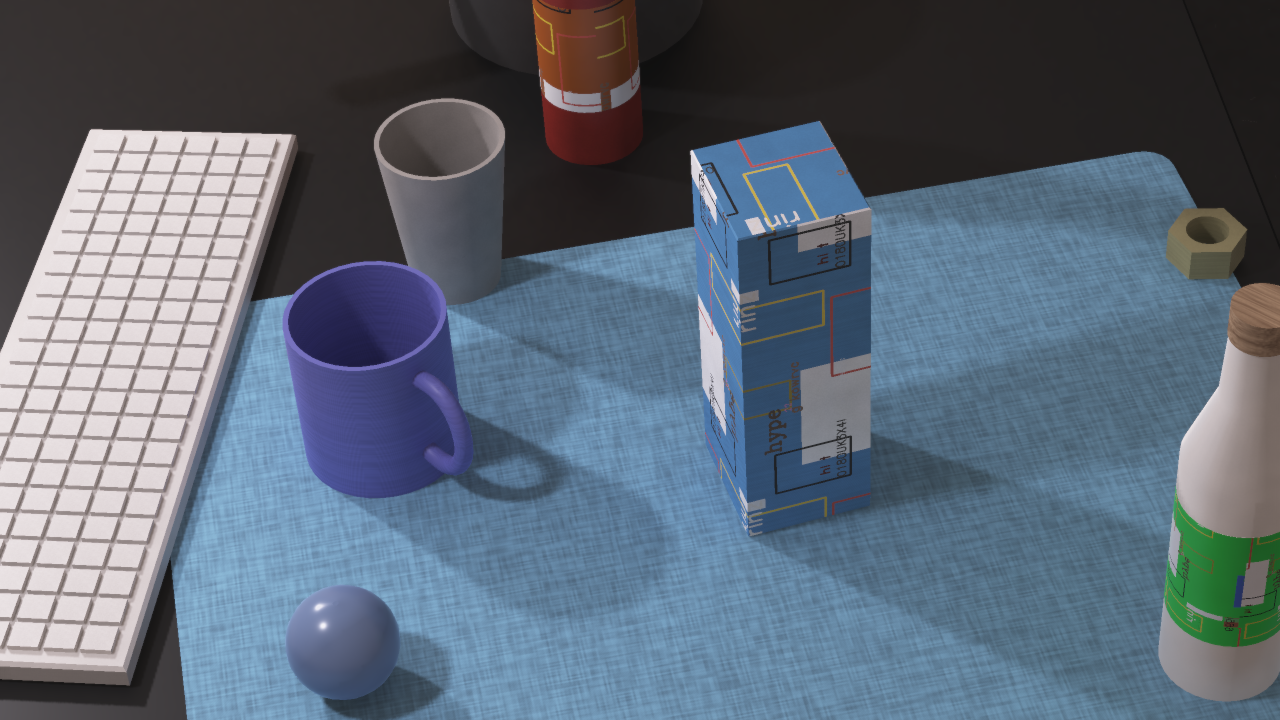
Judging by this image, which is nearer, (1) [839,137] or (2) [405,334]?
(2) [405,334]

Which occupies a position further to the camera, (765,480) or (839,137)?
(839,137)

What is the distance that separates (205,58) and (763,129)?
0.368 m

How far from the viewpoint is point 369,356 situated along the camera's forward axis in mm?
1544

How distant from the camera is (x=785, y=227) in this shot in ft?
4.376

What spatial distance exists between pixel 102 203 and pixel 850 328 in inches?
20.52

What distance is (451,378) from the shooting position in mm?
1490

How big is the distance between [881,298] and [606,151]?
208mm

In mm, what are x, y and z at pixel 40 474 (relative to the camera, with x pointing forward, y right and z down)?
(1508, -321, 61)

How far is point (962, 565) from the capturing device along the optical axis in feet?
4.738

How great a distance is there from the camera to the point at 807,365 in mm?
1397

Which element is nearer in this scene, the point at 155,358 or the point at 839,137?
the point at 155,358

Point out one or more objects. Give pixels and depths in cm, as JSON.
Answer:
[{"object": "bottle", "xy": [1229, 520], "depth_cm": 128.6}, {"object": "ball", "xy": [342, 642], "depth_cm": 136.1}]

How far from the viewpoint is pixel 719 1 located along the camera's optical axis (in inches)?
71.77

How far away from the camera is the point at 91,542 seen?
147.2 cm

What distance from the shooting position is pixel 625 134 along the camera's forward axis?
5.574 feet

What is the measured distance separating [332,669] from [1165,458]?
45.8 cm

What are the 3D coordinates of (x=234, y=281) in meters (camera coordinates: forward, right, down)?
(1.621, -0.234, -0.045)
